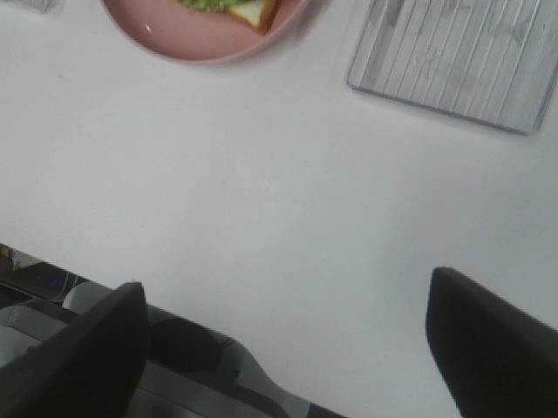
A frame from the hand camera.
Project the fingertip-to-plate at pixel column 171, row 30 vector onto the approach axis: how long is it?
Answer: 31.6cm
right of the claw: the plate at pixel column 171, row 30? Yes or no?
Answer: No
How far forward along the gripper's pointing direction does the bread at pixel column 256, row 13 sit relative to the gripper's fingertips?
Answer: 28.1cm
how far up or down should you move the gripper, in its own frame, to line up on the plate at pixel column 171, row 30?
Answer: Up 6.9cm
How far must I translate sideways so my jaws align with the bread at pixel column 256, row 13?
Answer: Left 1.2cm
